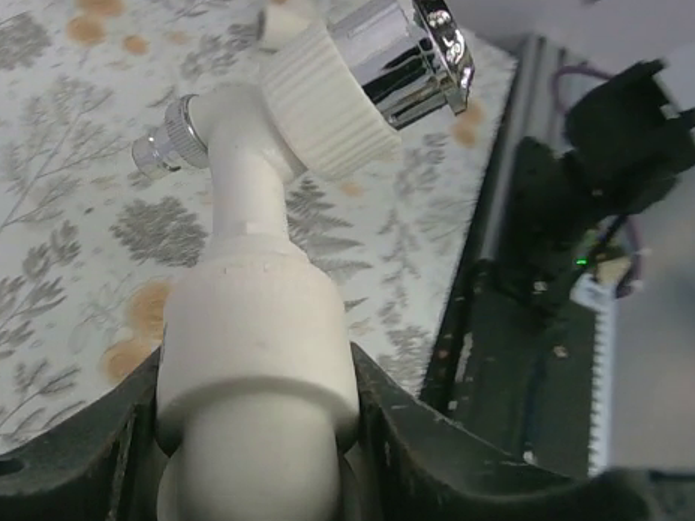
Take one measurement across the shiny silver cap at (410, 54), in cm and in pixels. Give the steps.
Physical size ≈ 2.4 cm
Edge pixels: (363, 86), (455, 25)
Size in pixels = √((455 - 363)² + (86 - 25)²) = 110 px
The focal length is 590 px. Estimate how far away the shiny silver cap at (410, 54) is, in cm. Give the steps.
Distance = focal length · physical size / size in pixels = 590 · 2.4 / 110 = 12.9 cm
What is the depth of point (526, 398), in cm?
42.5
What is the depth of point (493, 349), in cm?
43.9
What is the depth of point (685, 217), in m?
0.612
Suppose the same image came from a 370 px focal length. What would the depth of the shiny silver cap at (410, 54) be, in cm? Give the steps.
Distance = focal length · physical size / size in pixels = 370 · 2.4 / 110 = 8.1 cm
